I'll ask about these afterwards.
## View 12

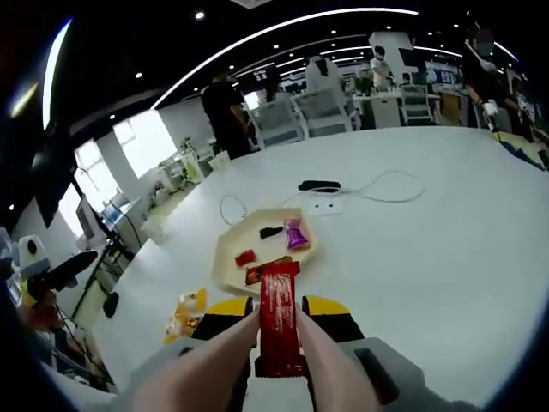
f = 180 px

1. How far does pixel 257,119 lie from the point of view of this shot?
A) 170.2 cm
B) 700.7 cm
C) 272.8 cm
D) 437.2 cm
A) 170.2 cm
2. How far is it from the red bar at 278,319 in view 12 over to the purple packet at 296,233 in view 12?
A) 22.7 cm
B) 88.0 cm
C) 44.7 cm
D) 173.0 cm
A) 22.7 cm
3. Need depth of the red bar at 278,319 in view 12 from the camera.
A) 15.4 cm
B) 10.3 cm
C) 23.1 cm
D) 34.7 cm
B) 10.3 cm
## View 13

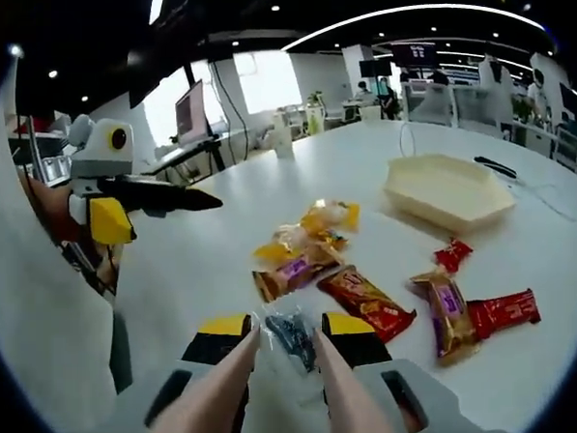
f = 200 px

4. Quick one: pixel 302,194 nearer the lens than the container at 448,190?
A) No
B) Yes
A) No
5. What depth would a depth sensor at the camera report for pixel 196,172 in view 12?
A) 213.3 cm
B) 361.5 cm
B) 361.5 cm
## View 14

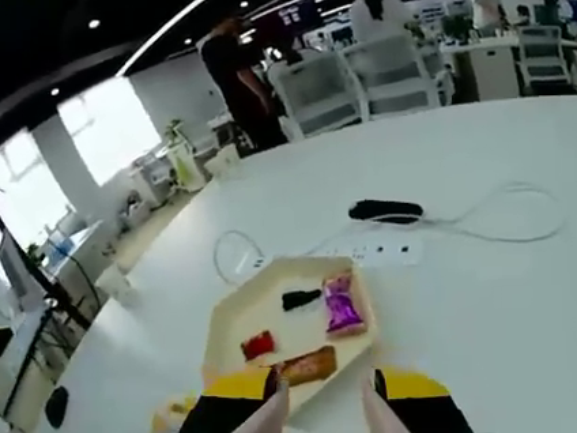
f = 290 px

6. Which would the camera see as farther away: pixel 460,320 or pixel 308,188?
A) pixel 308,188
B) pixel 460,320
A) pixel 308,188
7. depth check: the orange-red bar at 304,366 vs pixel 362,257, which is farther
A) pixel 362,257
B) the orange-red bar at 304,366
A) pixel 362,257
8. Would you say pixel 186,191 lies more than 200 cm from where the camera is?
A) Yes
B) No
A) Yes
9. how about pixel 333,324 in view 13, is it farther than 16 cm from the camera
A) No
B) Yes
A) No
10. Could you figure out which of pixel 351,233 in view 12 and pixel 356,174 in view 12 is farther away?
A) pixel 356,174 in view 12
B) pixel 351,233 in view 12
A) pixel 356,174 in view 12
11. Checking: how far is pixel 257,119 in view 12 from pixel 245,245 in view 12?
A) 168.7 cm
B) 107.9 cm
A) 168.7 cm
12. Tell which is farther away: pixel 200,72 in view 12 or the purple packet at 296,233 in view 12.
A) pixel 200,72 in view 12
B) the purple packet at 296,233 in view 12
A) pixel 200,72 in view 12
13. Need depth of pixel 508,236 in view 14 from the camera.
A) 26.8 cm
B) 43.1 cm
A) 26.8 cm
